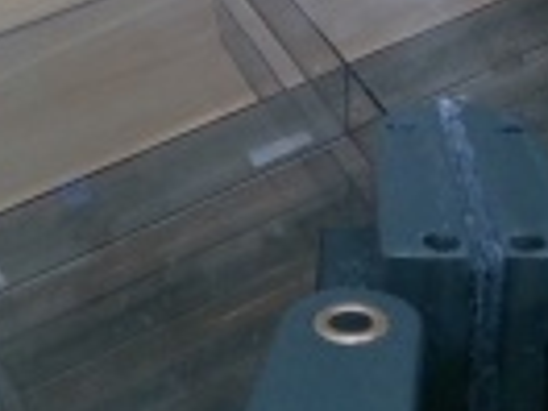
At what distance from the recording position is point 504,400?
8.3 centimetres

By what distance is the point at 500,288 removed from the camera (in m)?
0.08

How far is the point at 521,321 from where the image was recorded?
0.08 metres

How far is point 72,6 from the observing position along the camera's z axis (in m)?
0.19
